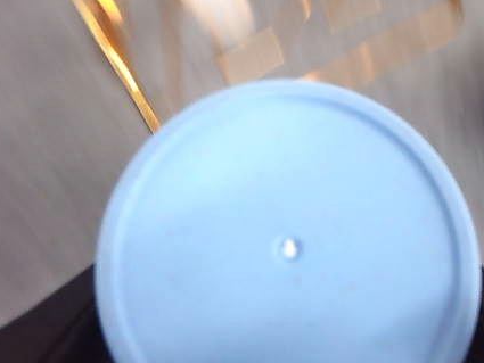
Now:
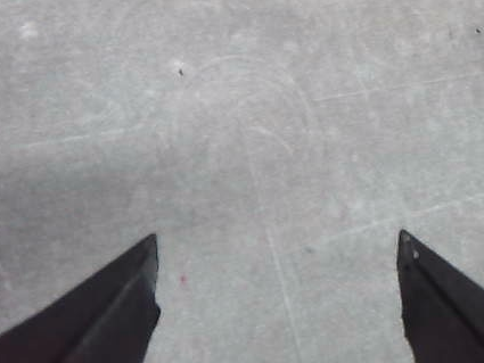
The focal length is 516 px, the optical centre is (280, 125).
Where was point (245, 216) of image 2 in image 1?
out of view
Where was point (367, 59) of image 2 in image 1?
hidden
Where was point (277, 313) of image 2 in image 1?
out of view
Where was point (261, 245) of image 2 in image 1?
out of view
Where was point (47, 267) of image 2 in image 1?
out of view
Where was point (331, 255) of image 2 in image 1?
out of view
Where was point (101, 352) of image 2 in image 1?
on the gripper
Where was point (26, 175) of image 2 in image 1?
out of view
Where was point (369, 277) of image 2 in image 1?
out of view
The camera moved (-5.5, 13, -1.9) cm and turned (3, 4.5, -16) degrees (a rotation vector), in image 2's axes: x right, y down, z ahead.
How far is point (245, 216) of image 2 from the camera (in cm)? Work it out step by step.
Match in image 1: out of view, so can't triangulate
Estimated depth ≈ 27.9 cm
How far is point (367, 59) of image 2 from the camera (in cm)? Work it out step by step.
Match in image 1: hidden, so can't triangulate
Estimated depth ≈ 33.6 cm
